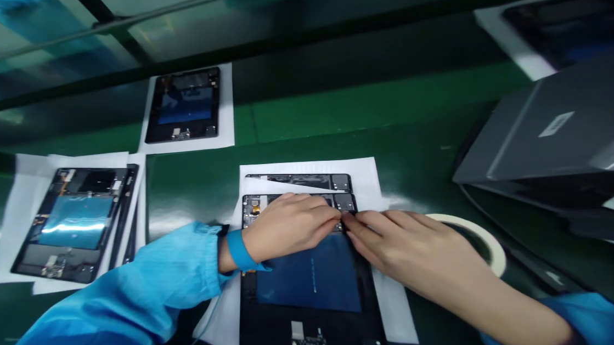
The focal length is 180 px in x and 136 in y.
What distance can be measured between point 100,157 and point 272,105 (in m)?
0.359

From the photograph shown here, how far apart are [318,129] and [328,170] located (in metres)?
0.102

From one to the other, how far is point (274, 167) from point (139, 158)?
0.848 ft

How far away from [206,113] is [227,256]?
1.116 ft

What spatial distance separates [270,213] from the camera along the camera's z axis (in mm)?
210

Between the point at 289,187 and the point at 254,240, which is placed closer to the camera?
the point at 254,240

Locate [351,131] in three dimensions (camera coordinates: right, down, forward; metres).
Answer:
(0.067, -0.087, 0.329)

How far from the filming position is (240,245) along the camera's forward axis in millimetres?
189

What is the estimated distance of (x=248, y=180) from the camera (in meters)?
0.270

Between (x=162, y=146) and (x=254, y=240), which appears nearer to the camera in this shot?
(x=254, y=240)

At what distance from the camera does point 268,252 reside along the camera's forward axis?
0.185 m

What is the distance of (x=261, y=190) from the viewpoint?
263 millimetres

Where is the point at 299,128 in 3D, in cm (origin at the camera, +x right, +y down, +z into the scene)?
(-1.5, -10.2, 32.6)

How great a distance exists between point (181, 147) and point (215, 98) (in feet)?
0.526

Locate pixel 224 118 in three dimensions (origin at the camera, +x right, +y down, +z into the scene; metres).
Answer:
(-0.156, -0.142, 0.321)

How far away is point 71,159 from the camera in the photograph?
0.221 meters

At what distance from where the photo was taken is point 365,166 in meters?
0.294

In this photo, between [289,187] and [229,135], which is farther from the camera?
[229,135]

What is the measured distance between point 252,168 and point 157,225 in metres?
0.203

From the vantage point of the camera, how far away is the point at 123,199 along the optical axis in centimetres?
22.3

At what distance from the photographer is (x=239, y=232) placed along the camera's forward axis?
205mm
